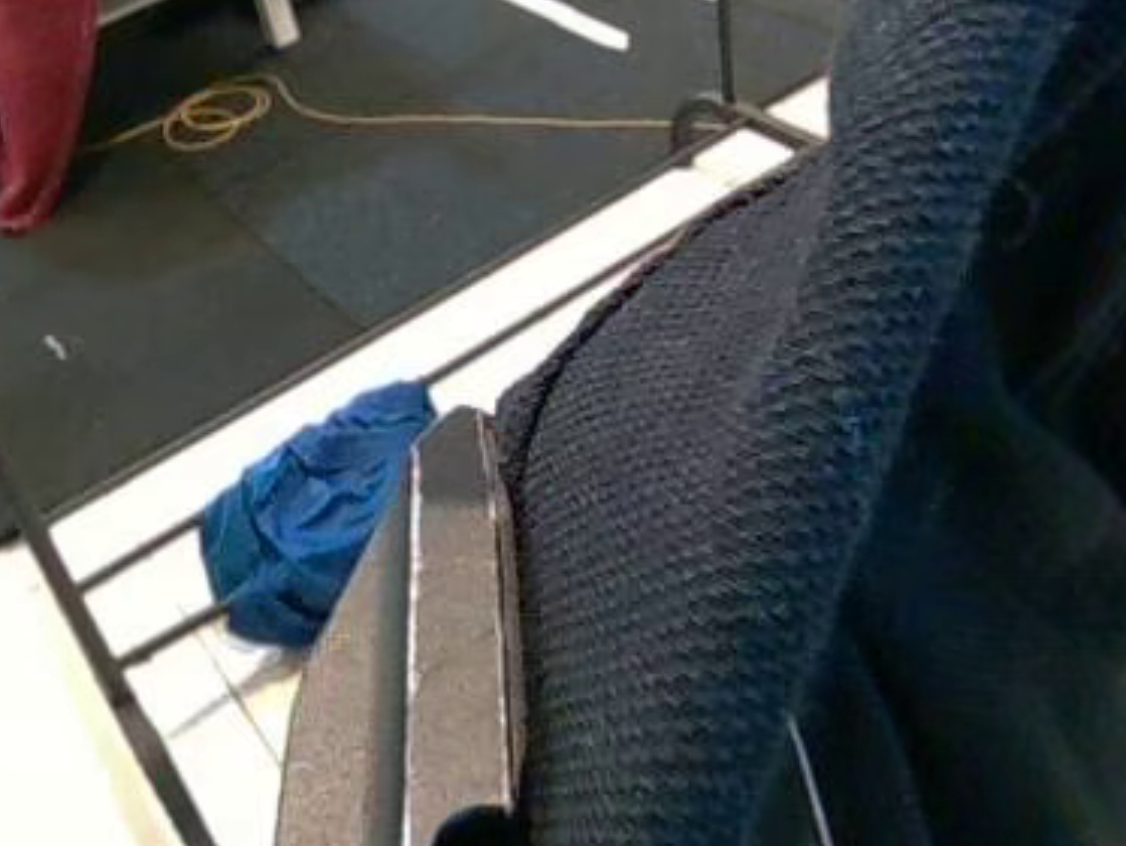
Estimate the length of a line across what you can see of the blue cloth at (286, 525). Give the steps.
True size ≈ 25.2 cm
Opposite edges: (230, 630), (359, 394)
Size in pixels = sqrt((359 - 230)^2 + (630 - 394)^2) = 269 px
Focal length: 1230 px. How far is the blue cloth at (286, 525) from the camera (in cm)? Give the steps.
Depth = focal length * true size / size in pixels = 1230 * 25.2 / 269 = 115.2 cm
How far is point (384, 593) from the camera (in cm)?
7.9
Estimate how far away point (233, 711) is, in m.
1.12
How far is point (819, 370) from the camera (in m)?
0.06
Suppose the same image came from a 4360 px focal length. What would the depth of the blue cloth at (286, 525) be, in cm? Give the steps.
Depth = focal length * true size / size in pixels = 4360 * 25.2 / 269 = 408.4 cm
